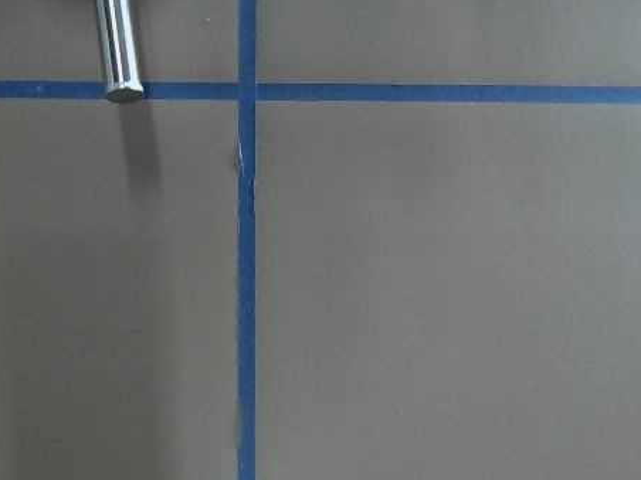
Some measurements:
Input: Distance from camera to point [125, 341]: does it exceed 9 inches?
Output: Yes.
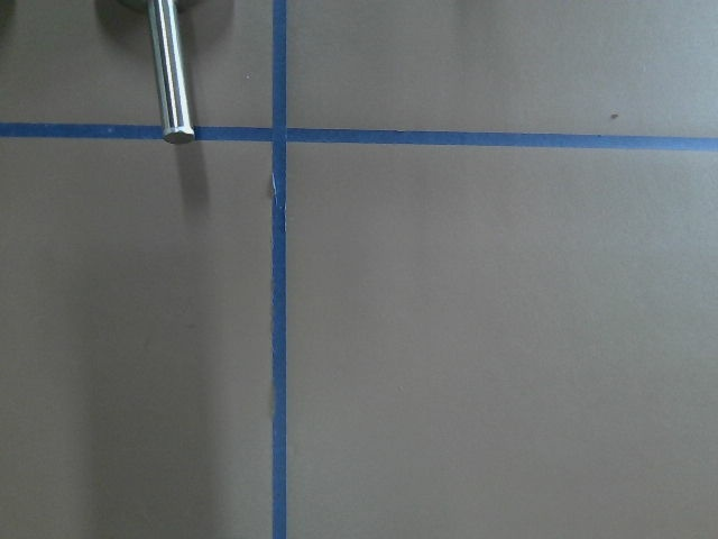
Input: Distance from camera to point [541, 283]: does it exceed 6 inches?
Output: Yes.
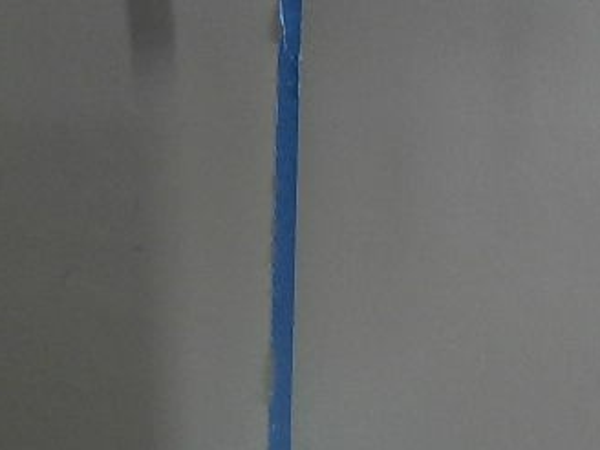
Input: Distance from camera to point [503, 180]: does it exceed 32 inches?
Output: No.
